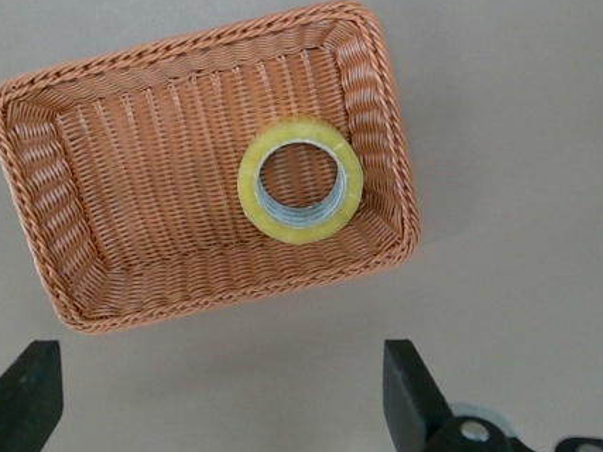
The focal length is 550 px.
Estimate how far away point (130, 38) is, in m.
0.518
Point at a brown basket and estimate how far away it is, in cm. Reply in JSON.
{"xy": [120, 146], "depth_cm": 53.3}
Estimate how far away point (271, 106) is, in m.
0.532
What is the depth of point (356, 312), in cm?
57.6
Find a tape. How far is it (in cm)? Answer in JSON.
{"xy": [284, 223], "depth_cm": 50.8}
